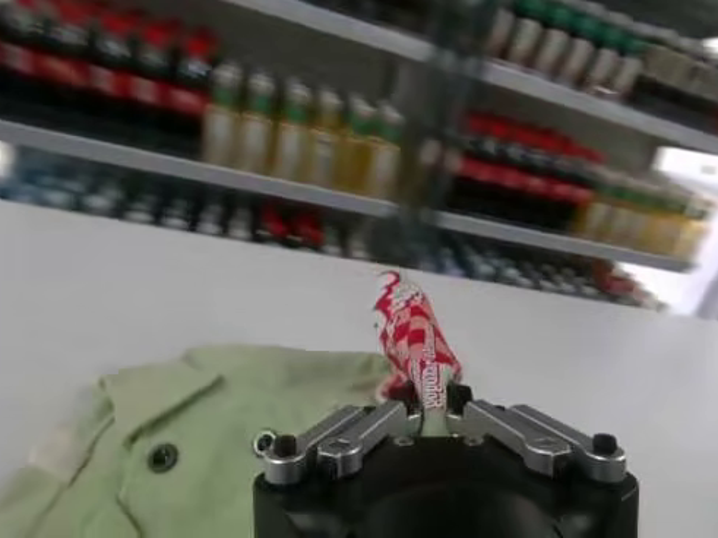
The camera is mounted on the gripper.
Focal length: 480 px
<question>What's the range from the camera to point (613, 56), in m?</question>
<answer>About 1.137m.</answer>
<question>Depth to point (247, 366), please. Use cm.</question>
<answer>About 39.0cm.</answer>
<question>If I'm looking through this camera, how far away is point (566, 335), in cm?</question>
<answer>About 58.5cm.</answer>
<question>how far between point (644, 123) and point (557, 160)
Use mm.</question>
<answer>About 245mm.</answer>
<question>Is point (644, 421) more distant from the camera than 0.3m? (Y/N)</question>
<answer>Y.</answer>
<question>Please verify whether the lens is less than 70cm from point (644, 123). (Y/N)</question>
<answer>N.</answer>
